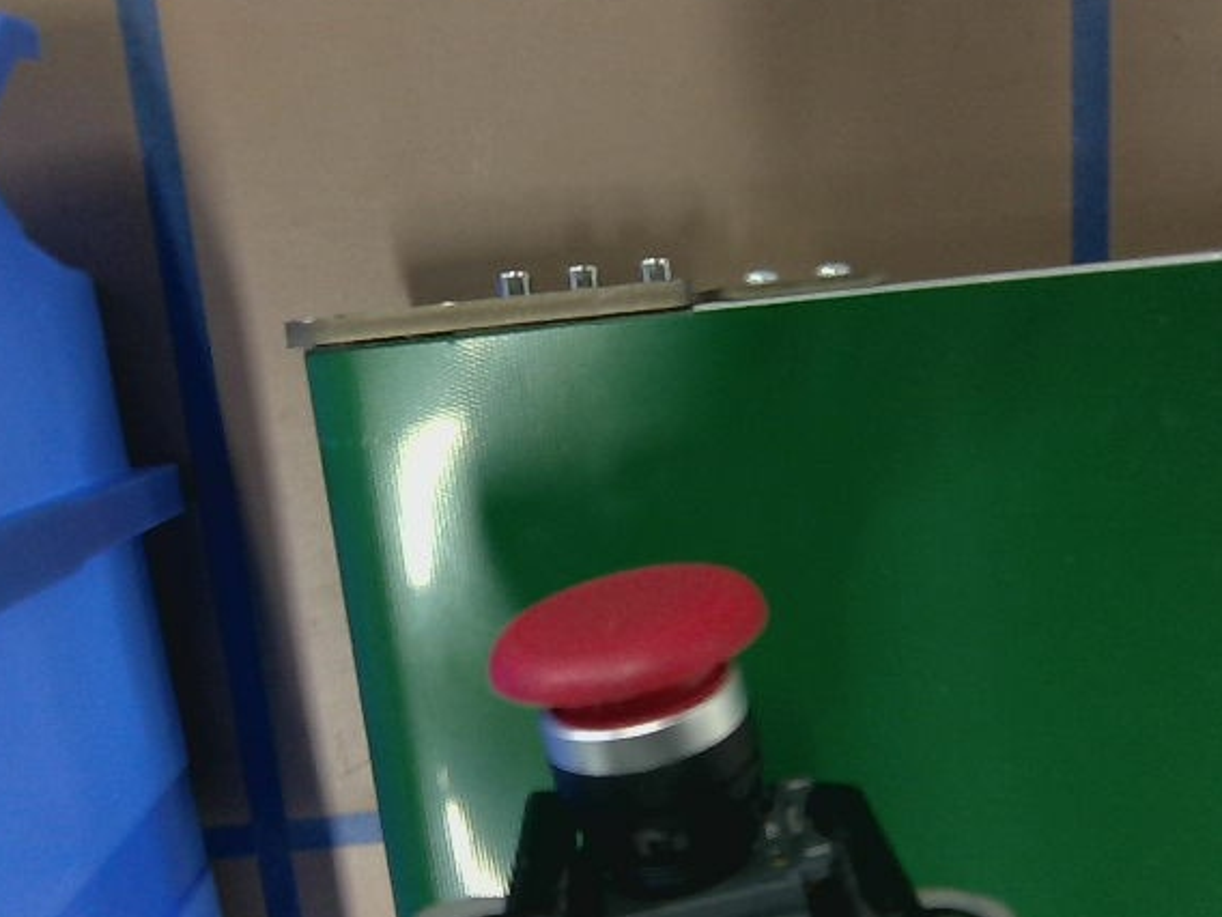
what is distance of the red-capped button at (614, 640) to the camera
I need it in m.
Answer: 0.144
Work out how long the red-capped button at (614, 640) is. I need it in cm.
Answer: 4.0
